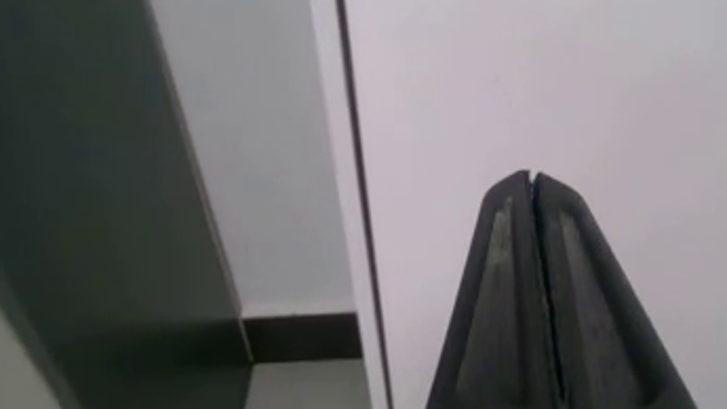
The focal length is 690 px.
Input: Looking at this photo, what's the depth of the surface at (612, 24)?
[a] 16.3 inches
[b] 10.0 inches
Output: b
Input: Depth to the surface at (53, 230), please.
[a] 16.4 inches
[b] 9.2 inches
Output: a
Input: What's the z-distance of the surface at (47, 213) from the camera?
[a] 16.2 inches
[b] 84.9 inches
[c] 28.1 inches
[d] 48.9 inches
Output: a
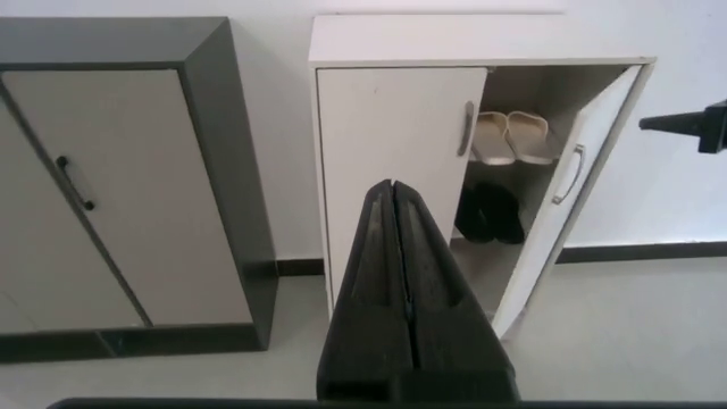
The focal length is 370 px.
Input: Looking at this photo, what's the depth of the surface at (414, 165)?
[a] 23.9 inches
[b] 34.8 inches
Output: a
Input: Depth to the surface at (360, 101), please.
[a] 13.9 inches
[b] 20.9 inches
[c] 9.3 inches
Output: b
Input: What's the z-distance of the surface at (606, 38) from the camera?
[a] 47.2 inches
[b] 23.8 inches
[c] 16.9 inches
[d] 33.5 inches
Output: b
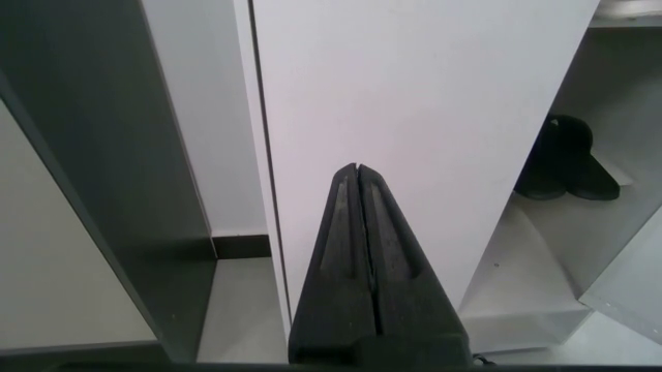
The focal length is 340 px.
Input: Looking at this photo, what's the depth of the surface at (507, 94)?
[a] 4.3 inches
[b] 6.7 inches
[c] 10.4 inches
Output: c
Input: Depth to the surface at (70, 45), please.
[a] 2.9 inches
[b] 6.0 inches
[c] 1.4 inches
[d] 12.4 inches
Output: d
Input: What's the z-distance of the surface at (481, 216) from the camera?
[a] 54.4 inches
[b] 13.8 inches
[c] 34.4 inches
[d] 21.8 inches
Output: b
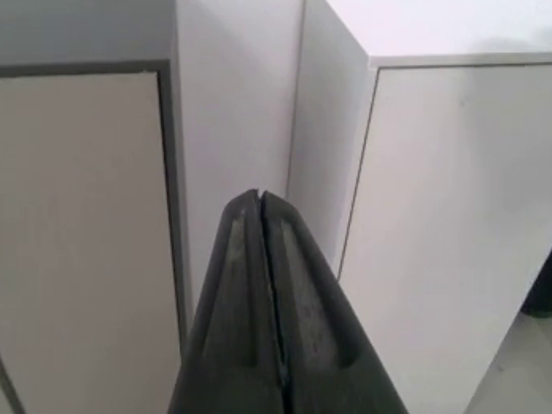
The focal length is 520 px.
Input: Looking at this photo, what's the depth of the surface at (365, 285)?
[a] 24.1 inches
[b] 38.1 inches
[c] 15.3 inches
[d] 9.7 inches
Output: a
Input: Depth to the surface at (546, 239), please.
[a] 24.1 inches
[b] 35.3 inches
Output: a
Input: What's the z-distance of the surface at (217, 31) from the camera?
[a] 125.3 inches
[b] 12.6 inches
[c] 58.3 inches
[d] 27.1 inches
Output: d
